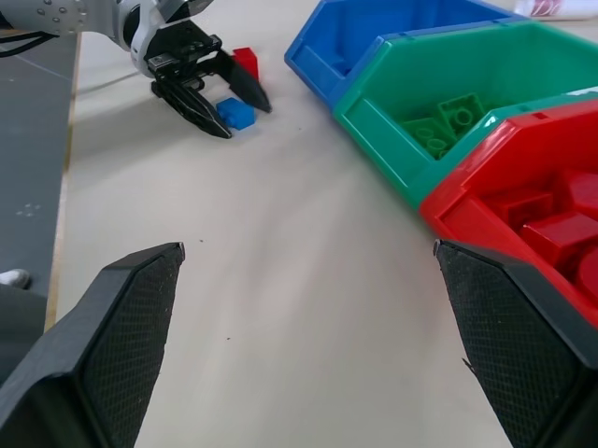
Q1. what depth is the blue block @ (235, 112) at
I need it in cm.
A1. 32.6

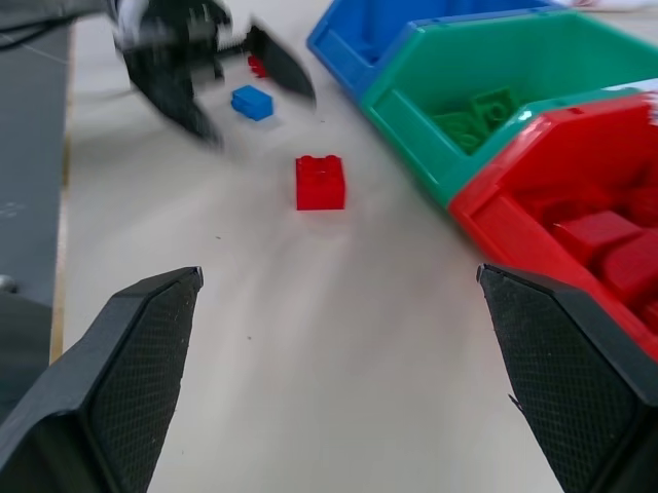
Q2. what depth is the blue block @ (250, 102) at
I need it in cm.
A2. 32.8

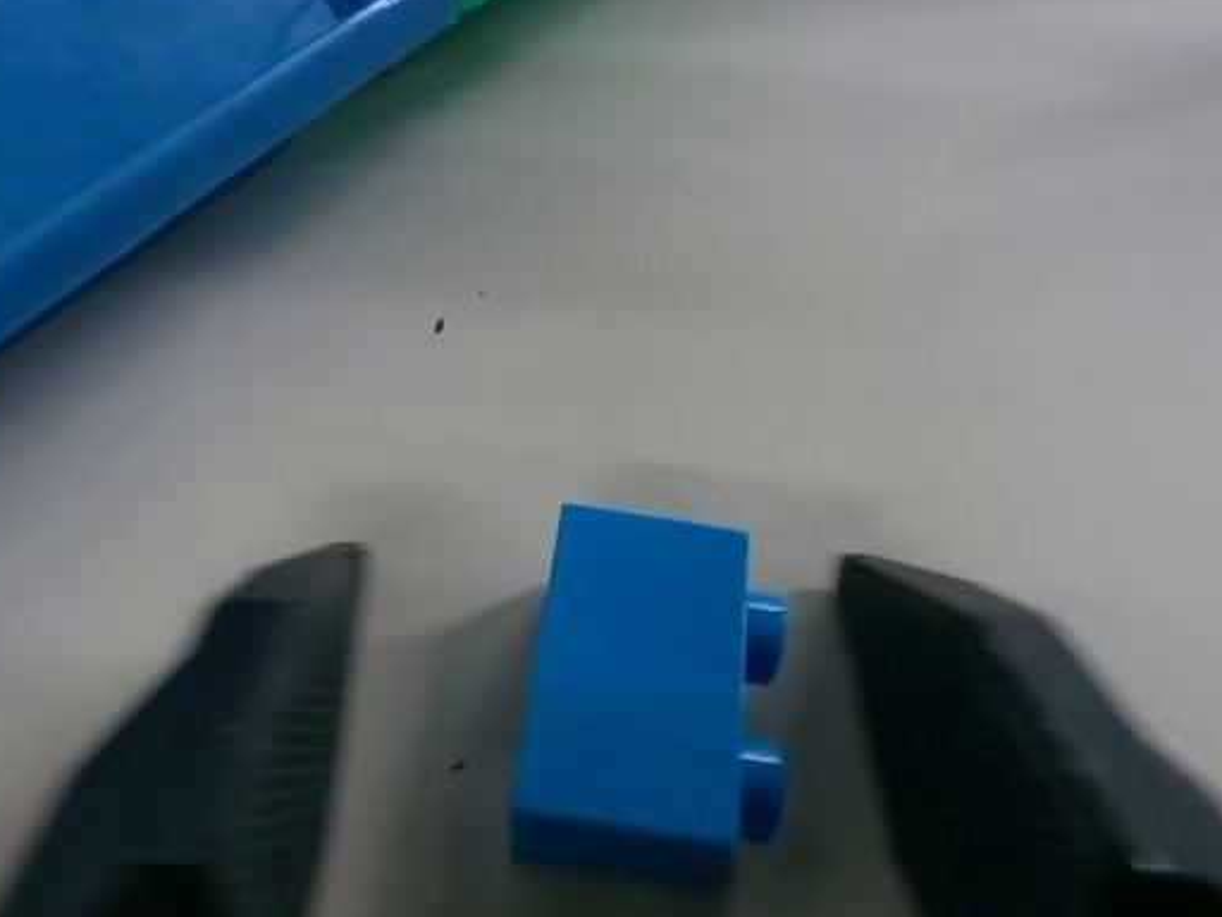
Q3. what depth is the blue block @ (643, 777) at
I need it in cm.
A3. 8.2

